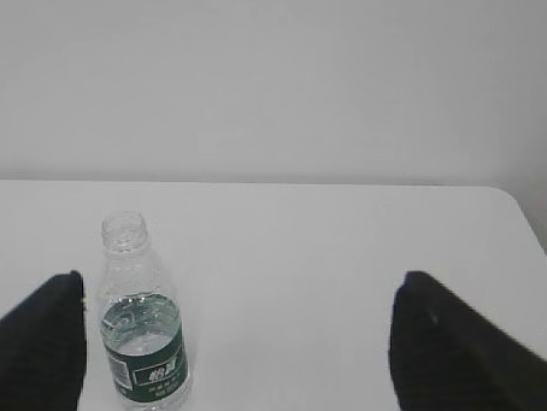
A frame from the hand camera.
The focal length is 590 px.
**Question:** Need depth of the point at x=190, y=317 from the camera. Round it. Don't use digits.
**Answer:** fifty-five centimetres

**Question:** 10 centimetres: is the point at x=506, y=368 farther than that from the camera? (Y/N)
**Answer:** N

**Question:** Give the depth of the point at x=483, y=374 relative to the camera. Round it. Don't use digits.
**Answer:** eight centimetres

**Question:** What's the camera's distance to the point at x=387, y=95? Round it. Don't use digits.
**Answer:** sixty-seven centimetres

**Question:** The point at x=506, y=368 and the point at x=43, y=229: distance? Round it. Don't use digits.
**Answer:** sixty-three centimetres

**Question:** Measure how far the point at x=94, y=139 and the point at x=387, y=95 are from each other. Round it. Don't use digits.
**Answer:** thirty-five centimetres

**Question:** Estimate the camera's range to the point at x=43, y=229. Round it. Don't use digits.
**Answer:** sixty-five centimetres

